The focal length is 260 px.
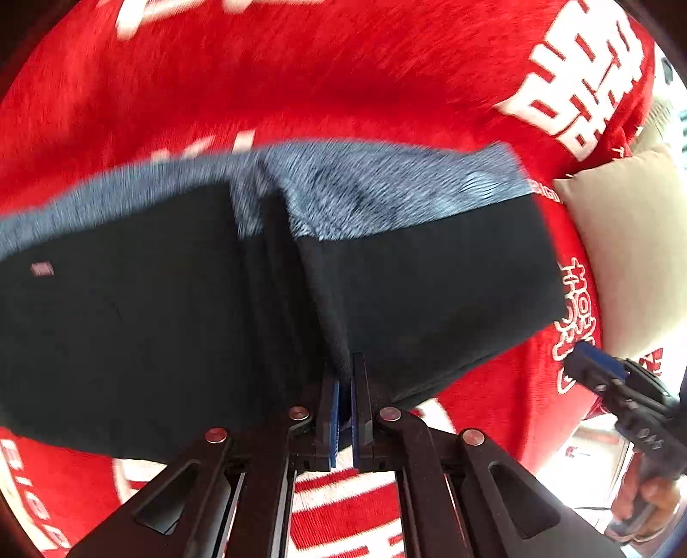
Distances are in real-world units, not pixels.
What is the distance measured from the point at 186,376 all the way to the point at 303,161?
146mm

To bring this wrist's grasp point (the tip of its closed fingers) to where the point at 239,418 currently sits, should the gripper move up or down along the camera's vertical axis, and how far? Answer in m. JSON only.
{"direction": "down", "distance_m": 0.036}

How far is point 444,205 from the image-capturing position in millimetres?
159

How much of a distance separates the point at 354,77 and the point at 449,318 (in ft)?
0.641

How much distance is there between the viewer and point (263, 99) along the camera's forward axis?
16.3cm

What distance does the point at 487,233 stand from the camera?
166 mm

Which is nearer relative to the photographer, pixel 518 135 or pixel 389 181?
pixel 389 181

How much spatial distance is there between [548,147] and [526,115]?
0.117 m

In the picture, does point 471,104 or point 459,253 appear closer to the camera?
point 459,253

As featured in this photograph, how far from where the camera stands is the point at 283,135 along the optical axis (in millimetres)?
194

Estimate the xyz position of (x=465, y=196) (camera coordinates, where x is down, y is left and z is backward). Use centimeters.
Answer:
(-6.6, -8.3, -16.4)

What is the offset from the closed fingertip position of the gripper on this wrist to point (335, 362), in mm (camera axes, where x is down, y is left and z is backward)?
(-6, 4, 27)

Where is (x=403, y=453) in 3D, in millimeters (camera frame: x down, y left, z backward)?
(44, -15, -60)

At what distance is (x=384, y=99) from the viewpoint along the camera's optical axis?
7.52 inches

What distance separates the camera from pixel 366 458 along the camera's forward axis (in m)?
0.064

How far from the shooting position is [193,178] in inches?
5.62

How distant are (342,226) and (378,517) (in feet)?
0.672

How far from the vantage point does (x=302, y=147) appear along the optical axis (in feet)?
0.510

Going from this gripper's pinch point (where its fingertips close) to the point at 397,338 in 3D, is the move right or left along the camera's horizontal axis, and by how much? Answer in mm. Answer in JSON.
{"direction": "right", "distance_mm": 27}

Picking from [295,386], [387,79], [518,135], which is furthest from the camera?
[518,135]

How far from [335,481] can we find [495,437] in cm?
14.8

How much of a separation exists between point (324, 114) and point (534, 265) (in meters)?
0.221

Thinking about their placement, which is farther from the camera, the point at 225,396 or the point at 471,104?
the point at 471,104

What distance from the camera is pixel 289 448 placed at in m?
0.063

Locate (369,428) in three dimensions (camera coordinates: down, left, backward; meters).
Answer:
(0.042, -0.007, -0.073)

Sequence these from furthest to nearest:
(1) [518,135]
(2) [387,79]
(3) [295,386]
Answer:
(1) [518,135]
(2) [387,79]
(3) [295,386]

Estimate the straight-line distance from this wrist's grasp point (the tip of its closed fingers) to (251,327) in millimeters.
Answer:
53
